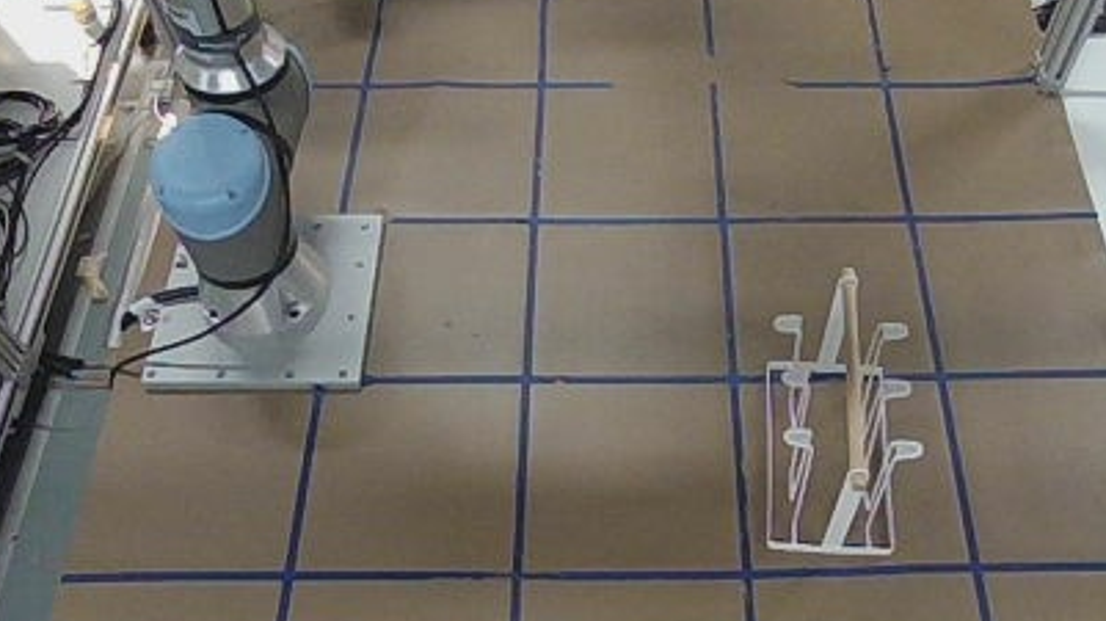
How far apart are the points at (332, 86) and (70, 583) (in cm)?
75.3
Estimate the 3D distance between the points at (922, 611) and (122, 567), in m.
0.831
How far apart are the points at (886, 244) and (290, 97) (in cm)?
72.3
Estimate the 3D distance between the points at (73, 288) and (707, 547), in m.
1.752
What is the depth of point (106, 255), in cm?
228.5
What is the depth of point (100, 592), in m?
1.056
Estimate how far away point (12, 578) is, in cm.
192.8
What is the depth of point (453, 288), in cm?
125.2
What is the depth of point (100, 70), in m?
2.377
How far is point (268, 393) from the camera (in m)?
1.174
